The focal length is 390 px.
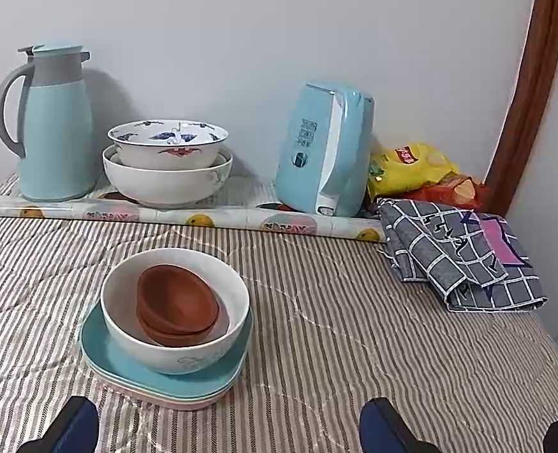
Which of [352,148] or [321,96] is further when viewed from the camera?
[321,96]

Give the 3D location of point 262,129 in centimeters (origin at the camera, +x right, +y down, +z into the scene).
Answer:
(-2.6, -17.5, 68.8)

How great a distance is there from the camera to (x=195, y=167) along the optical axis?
53.1 cm

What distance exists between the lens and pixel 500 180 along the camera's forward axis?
0.77m

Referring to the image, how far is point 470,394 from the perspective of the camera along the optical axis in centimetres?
36.8

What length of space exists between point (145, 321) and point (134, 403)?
0.07m

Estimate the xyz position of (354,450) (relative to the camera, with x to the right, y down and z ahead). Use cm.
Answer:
(6.8, 18.2, 28.4)

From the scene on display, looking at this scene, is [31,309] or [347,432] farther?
[31,309]

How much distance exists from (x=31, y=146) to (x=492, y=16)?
858 mm

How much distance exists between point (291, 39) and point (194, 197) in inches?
12.85

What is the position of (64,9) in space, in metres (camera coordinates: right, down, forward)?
(-0.333, -0.385, 0.513)

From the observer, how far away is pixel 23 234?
1.482 feet

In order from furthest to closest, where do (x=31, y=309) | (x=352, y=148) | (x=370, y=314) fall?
(x=352, y=148) > (x=370, y=314) > (x=31, y=309)

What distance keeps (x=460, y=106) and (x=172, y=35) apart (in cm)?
55.5

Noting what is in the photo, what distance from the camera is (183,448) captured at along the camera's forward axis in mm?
257

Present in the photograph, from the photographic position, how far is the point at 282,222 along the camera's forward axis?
1.799 feet

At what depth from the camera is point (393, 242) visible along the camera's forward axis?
54.4 cm

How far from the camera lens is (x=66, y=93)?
480mm

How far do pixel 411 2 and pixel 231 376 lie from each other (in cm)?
68.2

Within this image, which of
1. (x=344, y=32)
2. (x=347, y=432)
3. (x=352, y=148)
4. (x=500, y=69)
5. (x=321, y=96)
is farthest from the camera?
(x=500, y=69)

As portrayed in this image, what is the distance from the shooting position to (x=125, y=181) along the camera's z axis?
1.628 feet

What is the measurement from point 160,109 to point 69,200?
220 millimetres

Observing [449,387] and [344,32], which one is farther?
[344,32]
